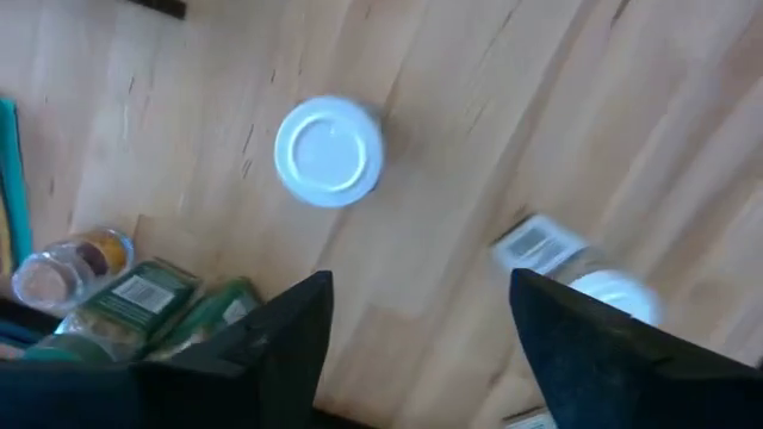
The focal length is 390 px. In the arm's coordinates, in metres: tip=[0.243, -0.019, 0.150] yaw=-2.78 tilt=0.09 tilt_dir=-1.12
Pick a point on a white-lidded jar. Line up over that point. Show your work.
White-lidded jar: pixel (329, 138)
Going straight down, the gripper lands at: (402, 184)
Offset right in the picture ~ -0.032 m
Offset up in the picture ~ 0.038 m
Picture right, in the arm's axes = (cos(yaw), sin(yaw)) = (cos(-2.78), sin(-2.78)) = (-0.935, -0.354)
Picture up, in the arm's axes = (-sin(yaw), cos(yaw)) = (0.354, -0.935)
Move = offset right * picture right + offset up * picture up = -0.032 * (-0.935, -0.354) + 0.038 * (0.354, -0.935) = (0.043, -0.024) m
Target = tip + move = (0.243, -0.019) + (0.043, -0.024) = (0.286, -0.043) m
Length of the move = sqrt(0.043**2 + (-0.024)**2) = 0.049 m
Lined up already (within 0.02 m)? 0.049 >= 0.02, so no
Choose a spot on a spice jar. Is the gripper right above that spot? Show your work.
Spice jar: pixel (64, 272)
Going straight down, the gripper lands at: (402, 184)
Offset right in the picture ~ -0.208 m
Offset up in the picture ~ -0.045 m
Picture right, in the arm's axes = (cos(yaw), sin(yaw)) = (cos(-2.78), sin(-2.78)) = (-0.935, -0.354)
Picture up, in the arm's axes = (-sin(yaw), cos(yaw)) = (0.354, -0.935)
Move = offset right * picture right + offset up * picture up = -0.208 * (-0.935, -0.354) + (-0.045) * (0.354, -0.935) = (0.179, 0.116) m
Target = tip + move = (0.243, -0.019) + (0.179, 0.116) = (0.422, 0.097) m
Length of the move = sqrt(0.179**2 + 0.116**2) = 0.213 m
Lined up (within 0.02 m)? 0.213 >= 0.02, so no
